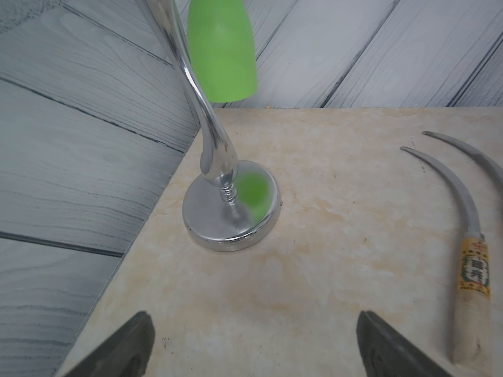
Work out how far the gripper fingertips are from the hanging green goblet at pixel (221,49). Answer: 228 millimeters
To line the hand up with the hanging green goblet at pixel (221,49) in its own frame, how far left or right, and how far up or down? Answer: Left: 29 millimeters and up: 119 millimeters
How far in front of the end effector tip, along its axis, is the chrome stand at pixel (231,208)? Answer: 188 millimeters
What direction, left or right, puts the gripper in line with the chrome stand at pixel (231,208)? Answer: Left
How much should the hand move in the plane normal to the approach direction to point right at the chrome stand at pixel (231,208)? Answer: Left: 24 millimeters and down: 52 millimeters
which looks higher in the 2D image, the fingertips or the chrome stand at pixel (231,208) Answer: The chrome stand at pixel (231,208)
